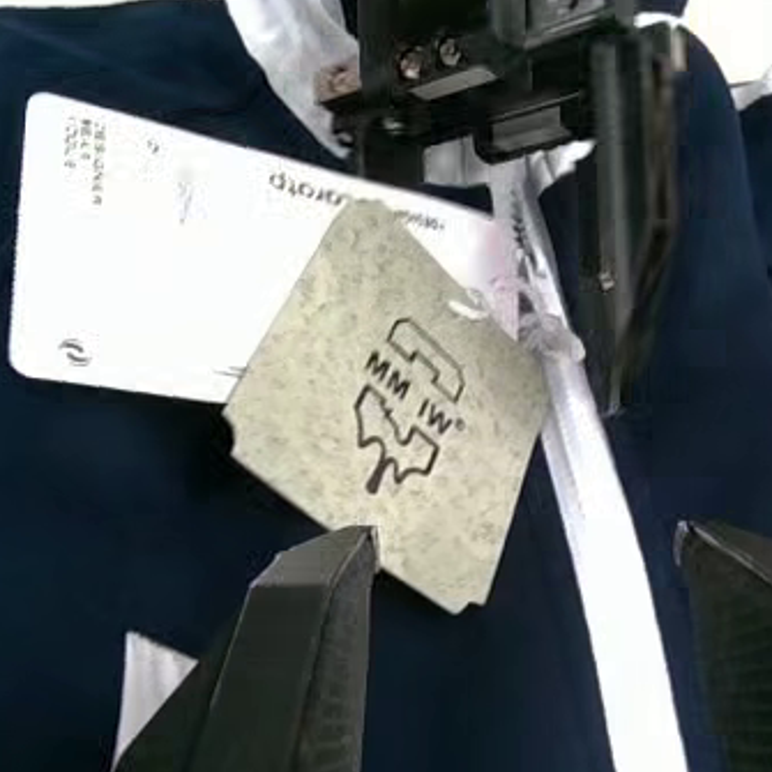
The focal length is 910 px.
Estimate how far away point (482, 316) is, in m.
0.196
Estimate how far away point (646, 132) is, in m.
0.169
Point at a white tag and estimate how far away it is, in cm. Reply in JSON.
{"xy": [388, 409], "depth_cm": 17.6}
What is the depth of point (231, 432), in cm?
16.7
